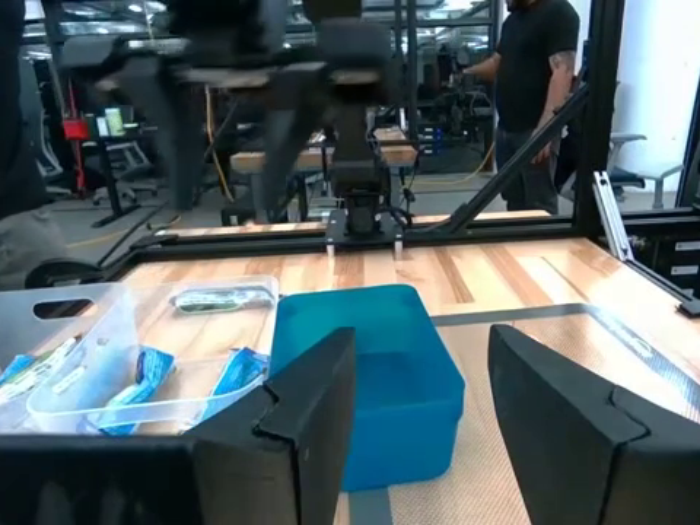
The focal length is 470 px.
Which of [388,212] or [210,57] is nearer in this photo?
[210,57]

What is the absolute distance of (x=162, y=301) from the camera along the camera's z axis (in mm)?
622

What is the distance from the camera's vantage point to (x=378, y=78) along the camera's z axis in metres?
0.272

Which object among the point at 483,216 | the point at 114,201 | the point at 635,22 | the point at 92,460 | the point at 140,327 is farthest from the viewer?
the point at 114,201

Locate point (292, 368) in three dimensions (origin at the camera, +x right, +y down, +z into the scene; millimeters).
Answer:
(-10, 18, 83)

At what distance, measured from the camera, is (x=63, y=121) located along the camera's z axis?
3.855 meters

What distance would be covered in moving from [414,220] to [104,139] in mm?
3805

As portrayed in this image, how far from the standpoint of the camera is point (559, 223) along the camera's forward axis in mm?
782

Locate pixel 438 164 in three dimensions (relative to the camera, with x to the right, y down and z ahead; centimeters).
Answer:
(73.9, -82.0, 390.4)

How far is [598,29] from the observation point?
653 millimetres

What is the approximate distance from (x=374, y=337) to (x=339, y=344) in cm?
37.3

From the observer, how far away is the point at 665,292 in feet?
1.782

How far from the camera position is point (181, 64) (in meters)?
0.270

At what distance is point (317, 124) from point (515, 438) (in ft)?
0.708

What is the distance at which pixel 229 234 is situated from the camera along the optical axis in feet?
2.795

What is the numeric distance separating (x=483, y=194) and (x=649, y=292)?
29.8 centimetres

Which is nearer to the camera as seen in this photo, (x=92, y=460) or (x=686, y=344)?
(x=92, y=460)
